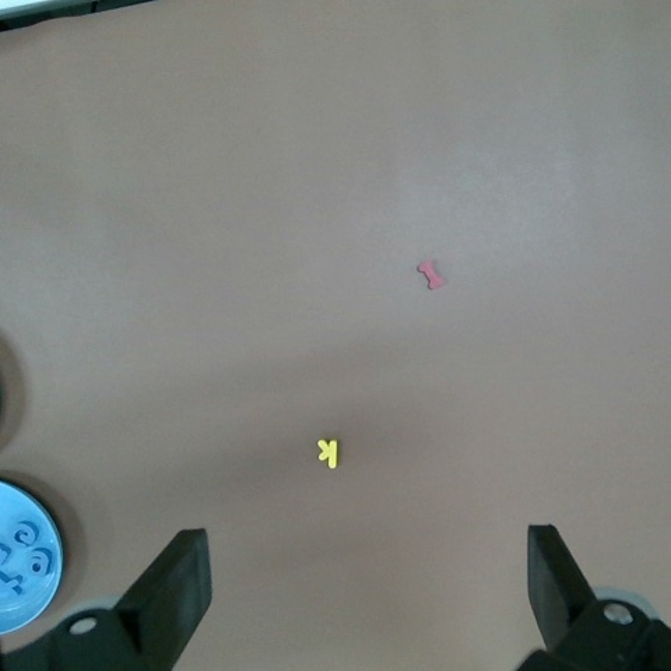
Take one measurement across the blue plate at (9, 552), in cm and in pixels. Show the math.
Real size ≈ 18.6 cm
Edges: (9, 484), (9, 631)
Size in the image = 631 - 484 = 147 px
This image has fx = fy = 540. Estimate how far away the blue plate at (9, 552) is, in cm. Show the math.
Distance from the camera = focal length × real size / size in the image = 540 × 18.6 / 147 = 68.3 cm
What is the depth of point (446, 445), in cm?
64.8
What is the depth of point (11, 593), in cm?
66.4
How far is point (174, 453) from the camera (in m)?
0.652
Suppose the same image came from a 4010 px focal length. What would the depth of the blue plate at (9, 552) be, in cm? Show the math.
Distance from the camera = focal length × real size / size in the image = 4010 × 18.6 / 147 = 507.4 cm
